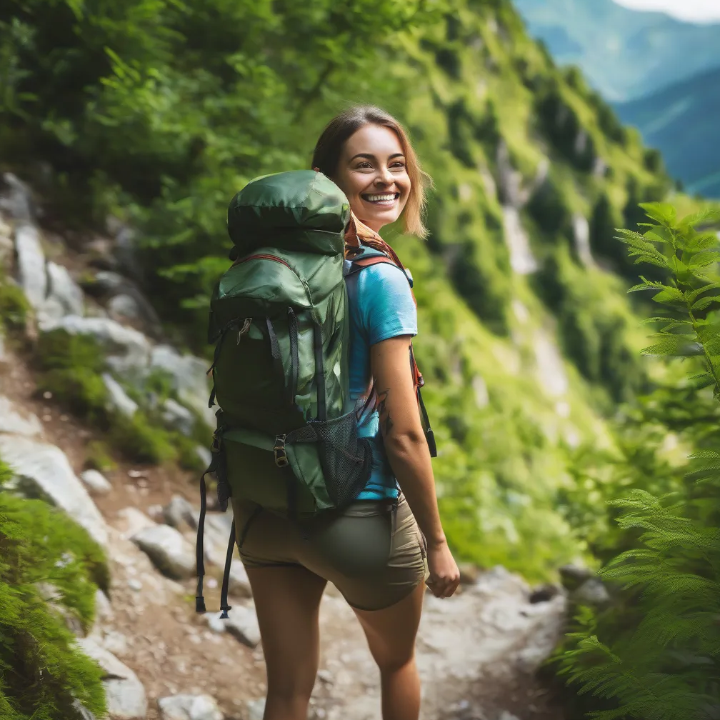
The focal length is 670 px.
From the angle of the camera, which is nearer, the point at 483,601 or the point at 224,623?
the point at 224,623

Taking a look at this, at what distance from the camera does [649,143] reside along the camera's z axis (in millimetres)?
51825

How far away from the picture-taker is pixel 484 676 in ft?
12.5

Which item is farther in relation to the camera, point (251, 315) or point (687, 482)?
point (687, 482)

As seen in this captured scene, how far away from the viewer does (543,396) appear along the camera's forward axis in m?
26.9

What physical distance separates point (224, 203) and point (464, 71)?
30896mm

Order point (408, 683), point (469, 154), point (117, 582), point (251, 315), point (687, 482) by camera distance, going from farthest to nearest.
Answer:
1. point (469, 154)
2. point (117, 582)
3. point (687, 482)
4. point (408, 683)
5. point (251, 315)

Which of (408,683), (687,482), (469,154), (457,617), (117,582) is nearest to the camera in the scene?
(408,683)

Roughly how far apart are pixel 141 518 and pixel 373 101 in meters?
4.11

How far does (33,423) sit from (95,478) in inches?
19.7

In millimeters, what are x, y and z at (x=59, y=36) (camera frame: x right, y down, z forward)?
(-2510, -2701, 5583)

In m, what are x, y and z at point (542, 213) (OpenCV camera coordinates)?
(10.94, -8.76, 40.05)

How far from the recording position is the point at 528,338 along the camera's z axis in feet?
109

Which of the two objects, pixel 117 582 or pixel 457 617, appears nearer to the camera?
pixel 117 582

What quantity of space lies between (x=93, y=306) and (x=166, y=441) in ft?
4.35

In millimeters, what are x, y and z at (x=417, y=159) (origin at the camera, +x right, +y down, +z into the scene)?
(209, -727, 2425)

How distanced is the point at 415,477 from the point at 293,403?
0.40 meters

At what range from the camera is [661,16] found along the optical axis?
167 ft

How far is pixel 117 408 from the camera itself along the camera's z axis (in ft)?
14.6

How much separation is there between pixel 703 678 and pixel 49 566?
7.84 feet

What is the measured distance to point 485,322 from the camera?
2934 cm

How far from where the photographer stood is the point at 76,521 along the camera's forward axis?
3.36 meters

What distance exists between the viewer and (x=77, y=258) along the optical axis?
17.8 ft
